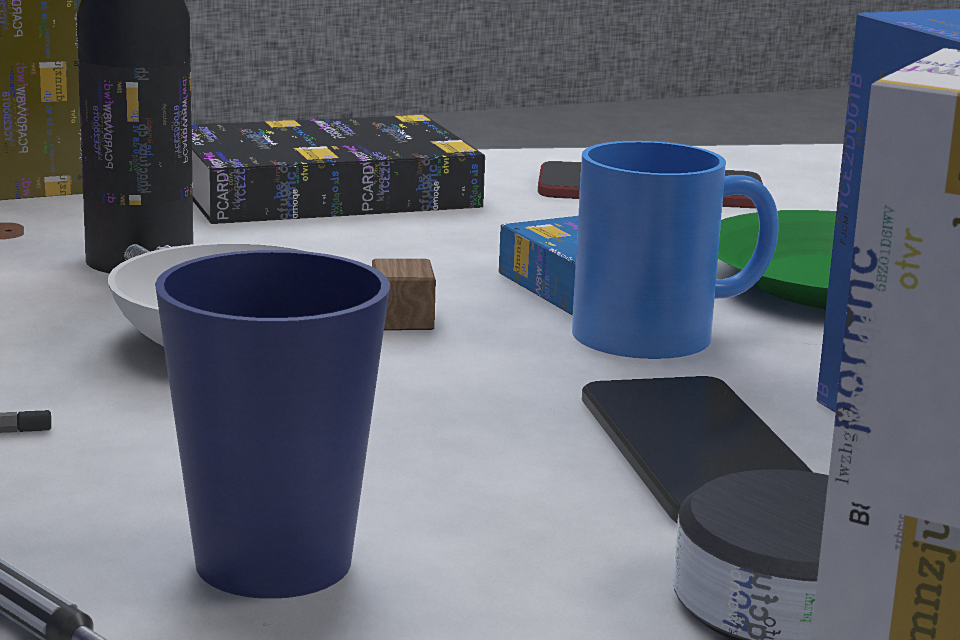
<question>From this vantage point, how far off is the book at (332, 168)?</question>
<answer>108.6 centimeters</answer>
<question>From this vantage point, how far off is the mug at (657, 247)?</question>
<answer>85.2 centimeters</answer>
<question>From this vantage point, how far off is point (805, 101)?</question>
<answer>488.6 centimeters</answer>
